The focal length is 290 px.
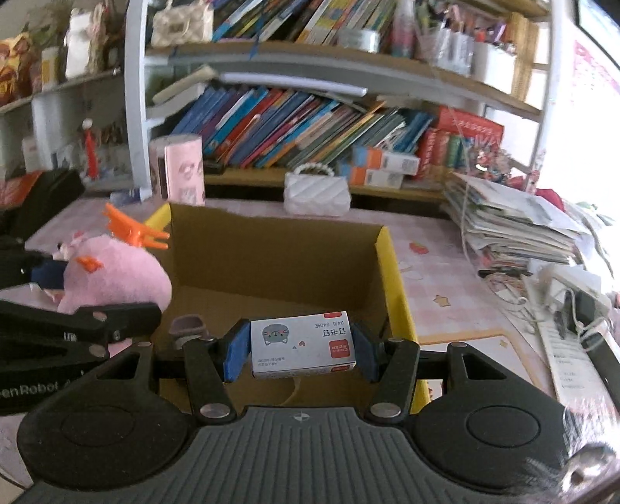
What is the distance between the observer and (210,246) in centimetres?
32.2

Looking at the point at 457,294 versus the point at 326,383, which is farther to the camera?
the point at 457,294

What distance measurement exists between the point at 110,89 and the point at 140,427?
1.052m

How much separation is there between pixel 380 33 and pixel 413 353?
663 millimetres

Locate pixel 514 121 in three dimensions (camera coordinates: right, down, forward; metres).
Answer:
(0.714, -0.455, 0.684)

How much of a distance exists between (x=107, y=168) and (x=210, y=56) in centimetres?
43.8

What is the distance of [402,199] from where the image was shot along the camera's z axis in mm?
630

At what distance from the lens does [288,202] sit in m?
0.534

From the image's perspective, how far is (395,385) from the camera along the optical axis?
6.5 centimetres

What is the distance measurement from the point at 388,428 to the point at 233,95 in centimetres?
66.9

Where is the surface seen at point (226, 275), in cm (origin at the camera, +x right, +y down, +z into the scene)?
(-8.9, 2.2, 34.5)

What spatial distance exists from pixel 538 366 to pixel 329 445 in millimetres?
408

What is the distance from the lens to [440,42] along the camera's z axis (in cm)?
40.7

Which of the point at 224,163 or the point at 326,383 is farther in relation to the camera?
the point at 224,163

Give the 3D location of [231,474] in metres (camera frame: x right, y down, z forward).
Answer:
(-0.012, 0.037, 0.039)

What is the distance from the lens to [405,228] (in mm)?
561

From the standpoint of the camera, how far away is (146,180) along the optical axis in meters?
0.574

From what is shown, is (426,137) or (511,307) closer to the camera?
(511,307)

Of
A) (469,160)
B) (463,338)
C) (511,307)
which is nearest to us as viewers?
(463,338)

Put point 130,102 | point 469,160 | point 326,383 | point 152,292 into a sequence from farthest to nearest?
point 469,160
point 130,102
point 326,383
point 152,292

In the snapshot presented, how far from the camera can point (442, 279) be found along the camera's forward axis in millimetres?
424

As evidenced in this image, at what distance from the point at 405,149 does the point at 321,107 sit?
222mm

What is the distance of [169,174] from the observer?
1.201 ft
